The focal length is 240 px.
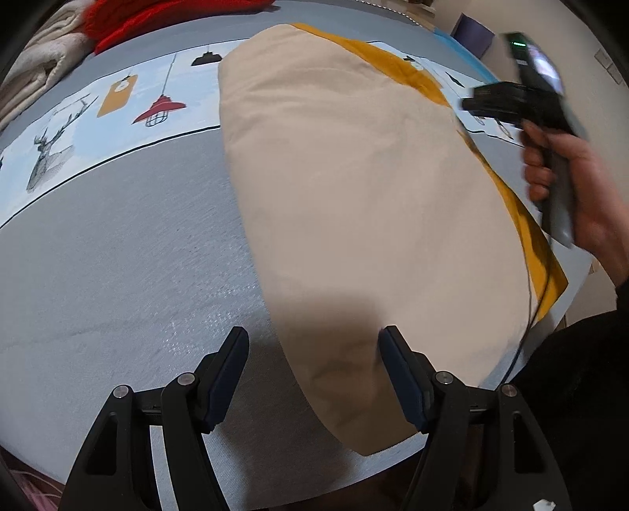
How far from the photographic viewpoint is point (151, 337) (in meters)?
0.15

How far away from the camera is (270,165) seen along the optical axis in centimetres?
13.3

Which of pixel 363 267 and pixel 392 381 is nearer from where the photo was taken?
pixel 392 381

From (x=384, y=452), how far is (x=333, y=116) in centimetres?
27.7

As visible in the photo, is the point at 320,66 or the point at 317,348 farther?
the point at 320,66

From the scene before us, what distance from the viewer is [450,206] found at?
0.511ft

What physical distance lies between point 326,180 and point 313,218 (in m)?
0.03

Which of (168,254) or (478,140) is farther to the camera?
(478,140)

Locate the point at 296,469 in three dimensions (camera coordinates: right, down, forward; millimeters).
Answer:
(-13, 167, 145)

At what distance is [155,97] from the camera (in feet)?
0.74

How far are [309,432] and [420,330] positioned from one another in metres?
0.12

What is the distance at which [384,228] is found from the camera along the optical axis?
0.13 metres

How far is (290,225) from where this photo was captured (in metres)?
0.13

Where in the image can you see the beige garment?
(366, 204)

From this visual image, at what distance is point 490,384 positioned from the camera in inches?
7.63

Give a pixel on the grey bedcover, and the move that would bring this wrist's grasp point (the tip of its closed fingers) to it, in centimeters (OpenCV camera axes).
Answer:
[118,283], offset (-16.9, -1.9, 2.9)

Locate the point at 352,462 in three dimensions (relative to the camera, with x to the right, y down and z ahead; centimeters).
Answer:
(3.4, 16.9, 15.4)

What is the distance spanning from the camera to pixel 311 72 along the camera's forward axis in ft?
0.50

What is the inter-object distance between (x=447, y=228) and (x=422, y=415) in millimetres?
129
